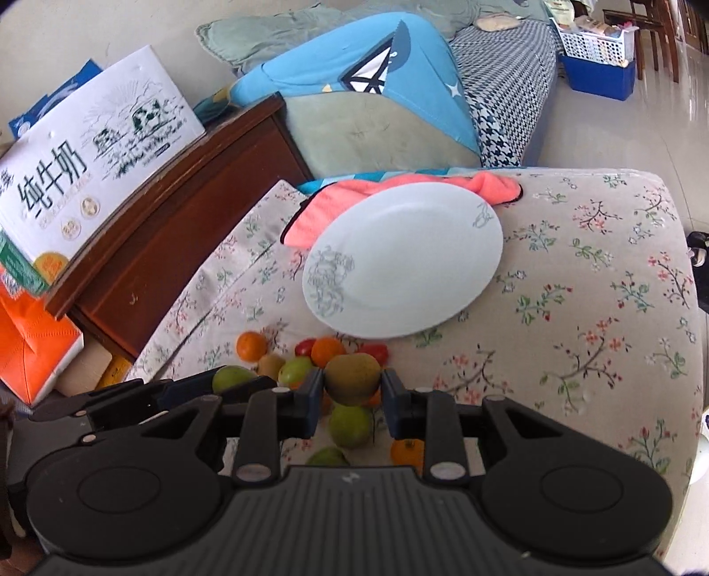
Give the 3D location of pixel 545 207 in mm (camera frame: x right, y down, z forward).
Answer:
(207, -96, 296)

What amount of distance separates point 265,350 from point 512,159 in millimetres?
499

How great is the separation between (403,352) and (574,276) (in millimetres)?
160

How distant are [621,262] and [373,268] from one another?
242 mm

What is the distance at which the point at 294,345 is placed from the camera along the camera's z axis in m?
0.311

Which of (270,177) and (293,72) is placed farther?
(270,177)

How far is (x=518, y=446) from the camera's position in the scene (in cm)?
6.0

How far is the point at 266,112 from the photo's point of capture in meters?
0.472

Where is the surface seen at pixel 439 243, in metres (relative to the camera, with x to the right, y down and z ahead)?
(0.087, -0.053, 0.310)

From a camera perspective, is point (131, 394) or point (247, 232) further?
point (247, 232)

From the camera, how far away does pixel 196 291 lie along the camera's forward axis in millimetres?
422

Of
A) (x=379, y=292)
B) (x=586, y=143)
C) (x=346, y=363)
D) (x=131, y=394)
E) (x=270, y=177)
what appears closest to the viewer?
(x=346, y=363)

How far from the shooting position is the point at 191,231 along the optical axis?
43.5 cm

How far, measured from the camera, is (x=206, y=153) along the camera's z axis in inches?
16.16

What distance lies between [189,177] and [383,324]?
0.351m

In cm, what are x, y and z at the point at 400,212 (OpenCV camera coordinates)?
(5.8, -9.6, 36.0)

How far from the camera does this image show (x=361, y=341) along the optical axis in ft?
0.919

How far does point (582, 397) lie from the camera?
0.171m

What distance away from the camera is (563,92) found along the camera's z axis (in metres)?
1.165

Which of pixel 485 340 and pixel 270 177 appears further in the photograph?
pixel 270 177

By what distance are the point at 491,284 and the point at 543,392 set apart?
0.108 metres

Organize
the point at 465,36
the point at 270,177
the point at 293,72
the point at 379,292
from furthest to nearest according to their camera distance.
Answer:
the point at 465,36, the point at 270,177, the point at 293,72, the point at 379,292

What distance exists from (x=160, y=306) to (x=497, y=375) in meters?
0.428
